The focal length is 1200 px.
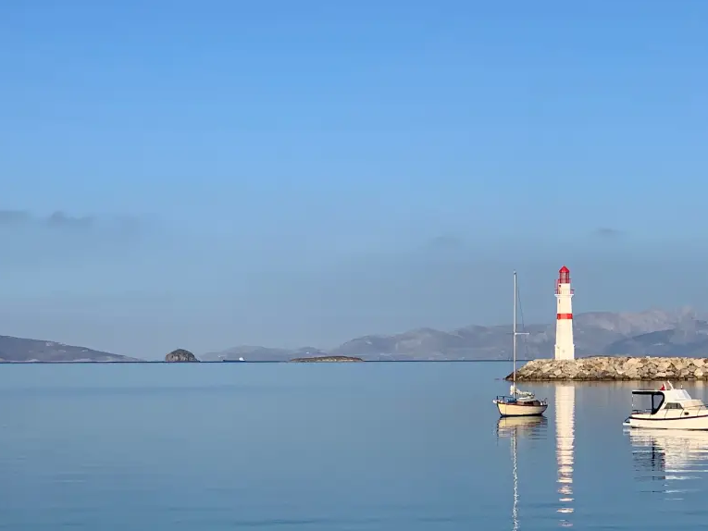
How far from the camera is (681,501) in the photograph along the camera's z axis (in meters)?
40.5

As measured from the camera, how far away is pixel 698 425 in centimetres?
6999

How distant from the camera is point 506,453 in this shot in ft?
199

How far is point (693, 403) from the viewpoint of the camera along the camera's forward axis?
236 feet

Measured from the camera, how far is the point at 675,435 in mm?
70214

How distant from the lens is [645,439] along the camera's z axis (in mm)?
69184
